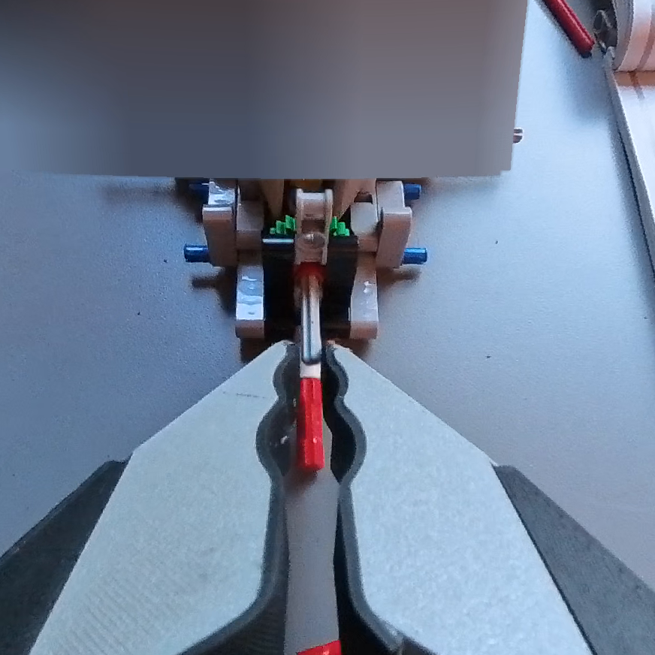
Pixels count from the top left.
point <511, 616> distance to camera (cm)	7
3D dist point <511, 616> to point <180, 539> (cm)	4
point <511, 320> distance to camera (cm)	18
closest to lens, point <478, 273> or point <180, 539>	point <180, 539>
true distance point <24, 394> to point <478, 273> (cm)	14
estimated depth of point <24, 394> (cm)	17
